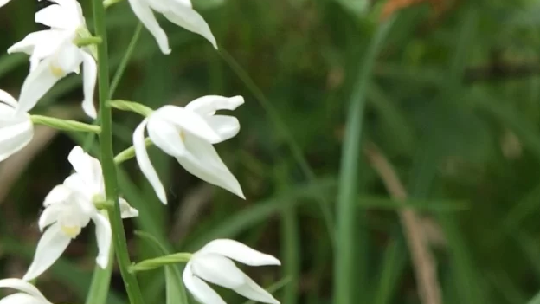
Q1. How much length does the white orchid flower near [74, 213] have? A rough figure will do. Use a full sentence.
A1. Taking its longest dimension, the white orchid flower near [74, 213] measures about 32 millimetres.

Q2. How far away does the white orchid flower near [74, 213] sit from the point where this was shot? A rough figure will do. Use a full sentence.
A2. Measured from the camera, the white orchid flower near [74, 213] is 407 millimetres away.

